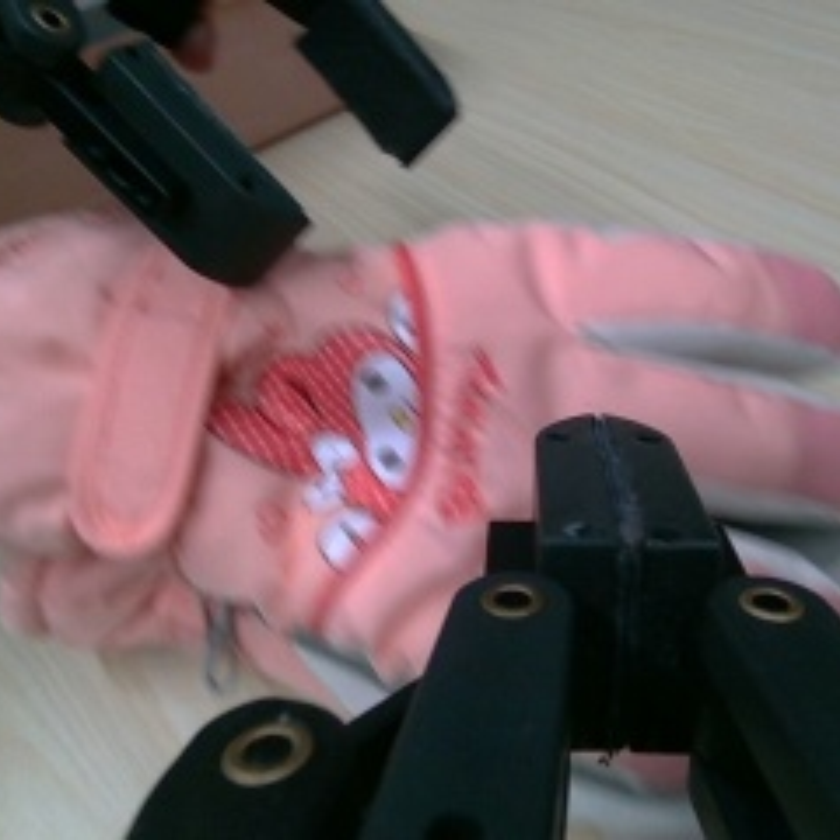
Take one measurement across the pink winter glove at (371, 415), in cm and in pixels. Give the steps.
Actual span ≈ 8.2 cm
Opposite edges: (366, 651), (375, 249)
Apparent span = √((375 − 366)² + (651 − 249)²) = 402 px
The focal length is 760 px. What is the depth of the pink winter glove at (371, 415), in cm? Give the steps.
Distance from the camera = focal length × actual span / apparent span = 760 × 8.2 / 402 = 15.5 cm
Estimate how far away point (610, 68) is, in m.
0.406
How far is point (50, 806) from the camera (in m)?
0.188
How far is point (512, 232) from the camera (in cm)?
16.1
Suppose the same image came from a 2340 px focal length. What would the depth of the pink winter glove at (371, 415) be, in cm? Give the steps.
Distance from the camera = focal length × actual span / apparent span = 2340 × 8.2 / 402 = 47.7 cm
